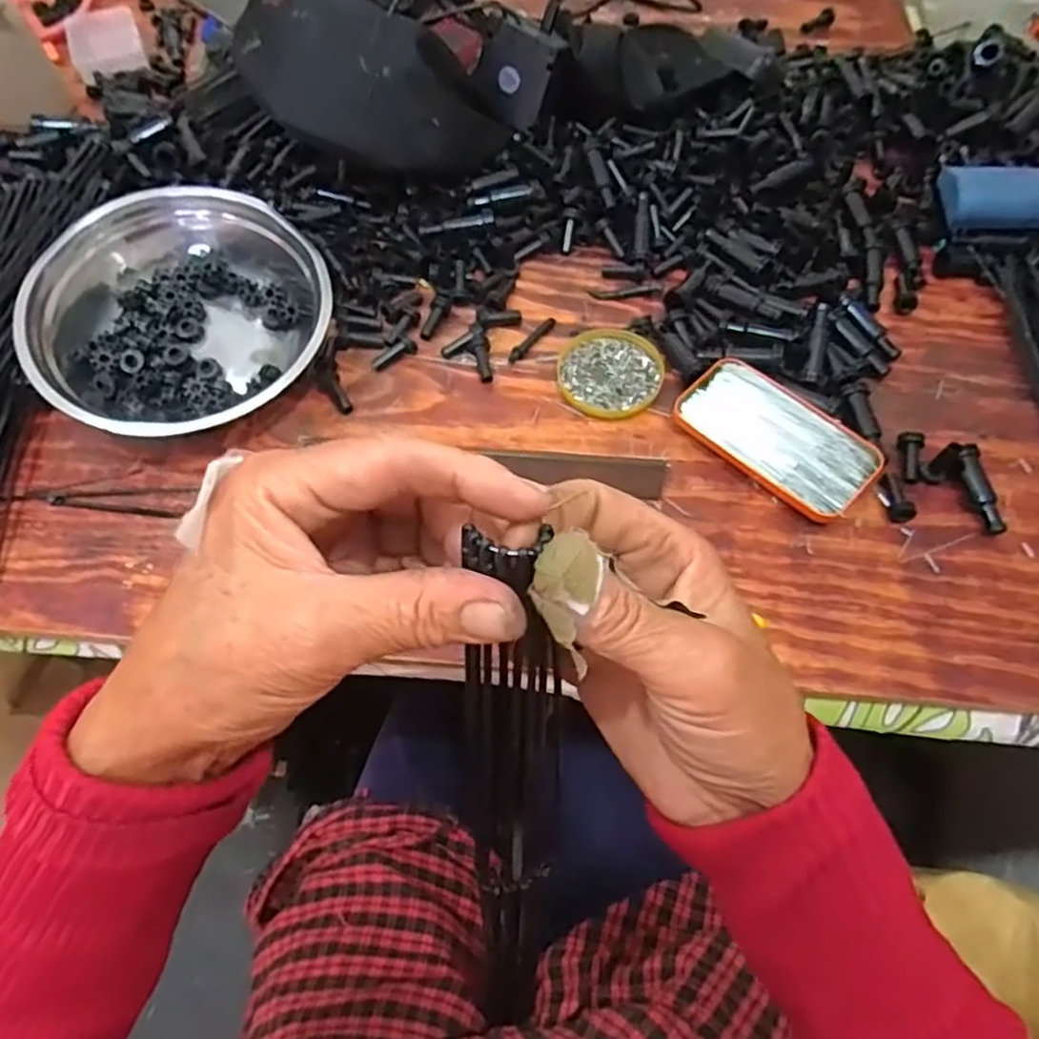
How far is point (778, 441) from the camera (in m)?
0.52
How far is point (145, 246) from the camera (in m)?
0.52
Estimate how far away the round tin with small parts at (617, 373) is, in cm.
57.1
